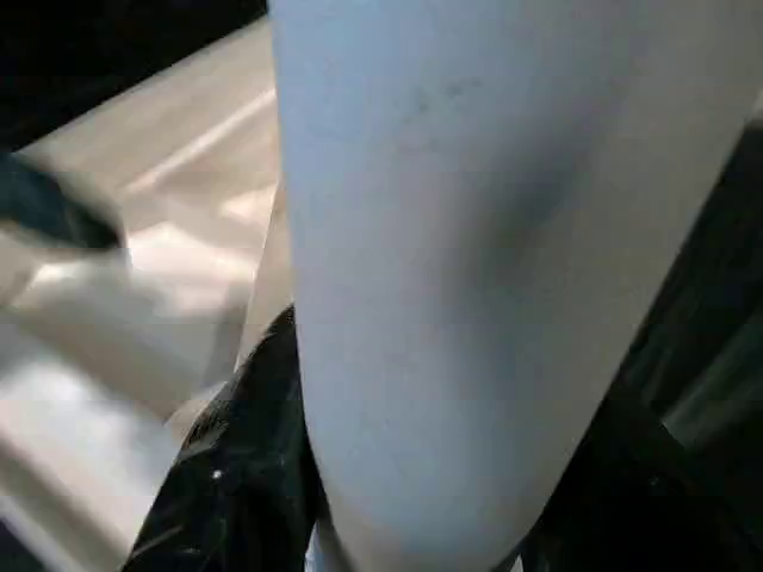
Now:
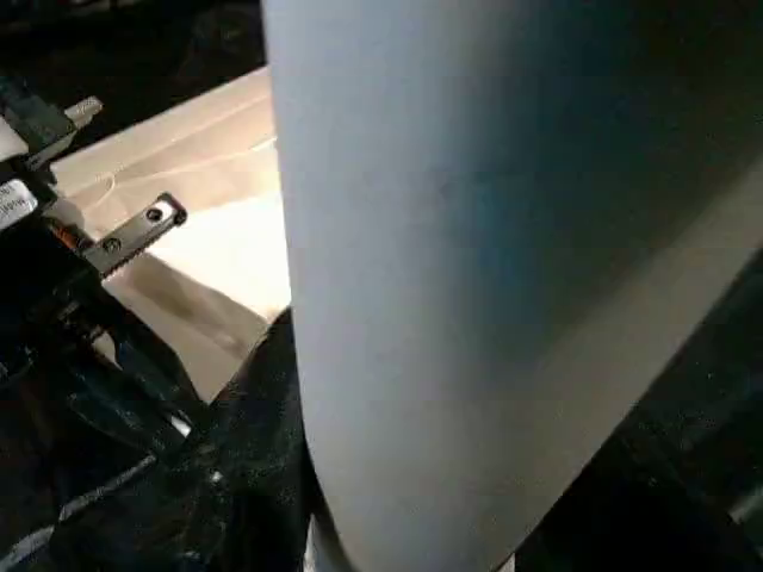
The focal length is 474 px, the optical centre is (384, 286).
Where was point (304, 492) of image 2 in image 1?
on the gripper
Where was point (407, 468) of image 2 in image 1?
out of view
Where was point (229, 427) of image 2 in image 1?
on the gripper
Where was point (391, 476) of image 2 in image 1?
out of view
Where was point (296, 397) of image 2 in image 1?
on the gripper
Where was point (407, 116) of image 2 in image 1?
out of view
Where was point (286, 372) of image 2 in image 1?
on the gripper
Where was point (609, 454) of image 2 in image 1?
on the gripper
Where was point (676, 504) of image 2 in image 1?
on the gripper
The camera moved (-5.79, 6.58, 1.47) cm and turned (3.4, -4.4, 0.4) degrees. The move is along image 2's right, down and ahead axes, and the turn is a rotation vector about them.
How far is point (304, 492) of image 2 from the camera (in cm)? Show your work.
Match in image 1: it moves with the camera, so can't triangulate
Depth ≈ 6.8 cm
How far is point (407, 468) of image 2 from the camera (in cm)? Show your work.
Match in image 1: out of view, so can't triangulate
Depth ≈ 6.2 cm
